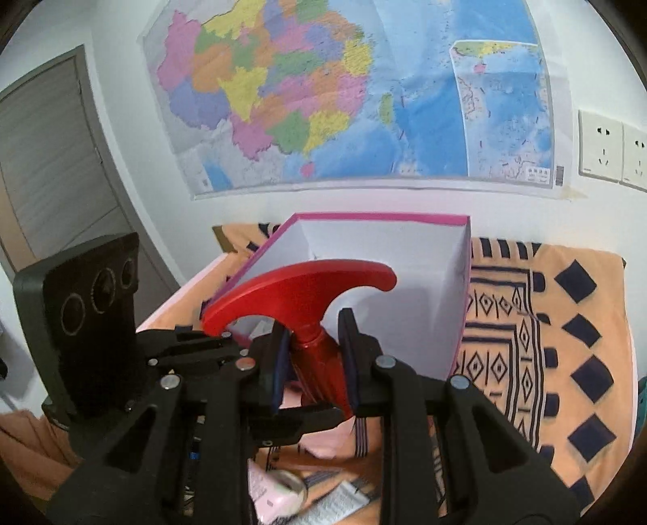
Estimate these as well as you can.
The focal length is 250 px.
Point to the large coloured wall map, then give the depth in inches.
(344, 93), 12.1 inches
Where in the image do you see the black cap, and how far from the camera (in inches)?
Not in frame
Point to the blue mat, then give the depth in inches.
Blue mat not found
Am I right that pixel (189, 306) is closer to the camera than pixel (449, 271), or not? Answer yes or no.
No
